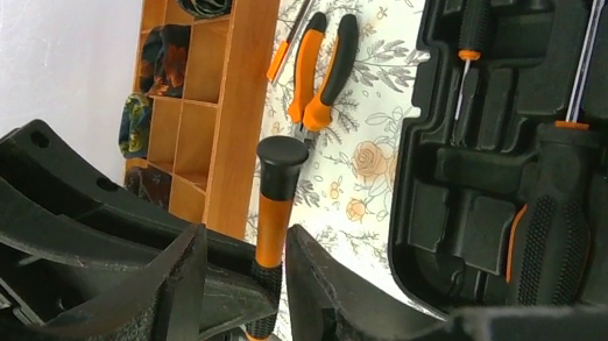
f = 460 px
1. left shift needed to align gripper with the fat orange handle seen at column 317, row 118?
No
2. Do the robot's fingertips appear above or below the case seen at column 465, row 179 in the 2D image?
In the 2D image, the robot's fingertips are below the case seen at column 465, row 179.
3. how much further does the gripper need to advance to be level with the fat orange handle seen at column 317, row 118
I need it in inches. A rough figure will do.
Approx. 8 in.
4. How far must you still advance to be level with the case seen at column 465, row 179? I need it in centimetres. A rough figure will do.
Estimated 9 cm.
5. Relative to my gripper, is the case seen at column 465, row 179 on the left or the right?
The answer is right.
